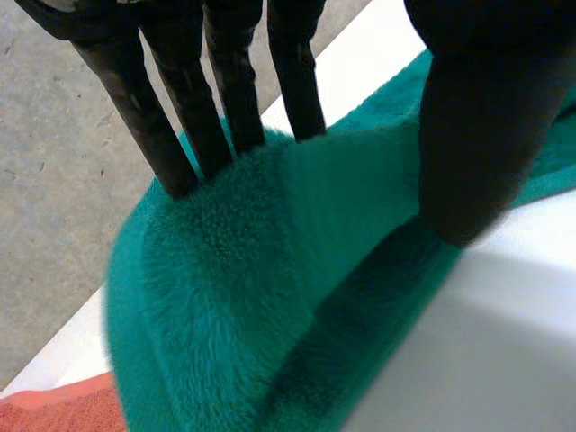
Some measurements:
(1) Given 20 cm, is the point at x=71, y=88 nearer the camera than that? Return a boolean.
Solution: false
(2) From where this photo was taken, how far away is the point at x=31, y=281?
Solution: 43.9 cm
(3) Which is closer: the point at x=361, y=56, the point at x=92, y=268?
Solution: the point at x=361, y=56
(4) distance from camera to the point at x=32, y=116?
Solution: 42.0 cm
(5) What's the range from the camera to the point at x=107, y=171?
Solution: 46.6 cm
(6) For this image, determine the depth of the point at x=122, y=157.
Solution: 47.3 cm
